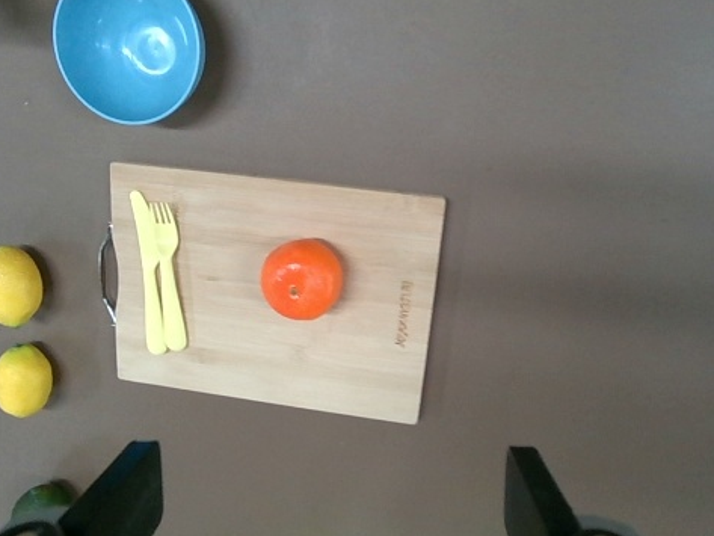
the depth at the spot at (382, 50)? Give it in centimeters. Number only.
52.2
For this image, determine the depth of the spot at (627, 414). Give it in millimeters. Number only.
585
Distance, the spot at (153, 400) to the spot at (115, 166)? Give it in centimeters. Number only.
26.2
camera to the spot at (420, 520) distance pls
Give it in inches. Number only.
25.8
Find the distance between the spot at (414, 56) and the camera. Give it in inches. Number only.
20.5
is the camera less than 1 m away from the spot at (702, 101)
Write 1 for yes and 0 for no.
1
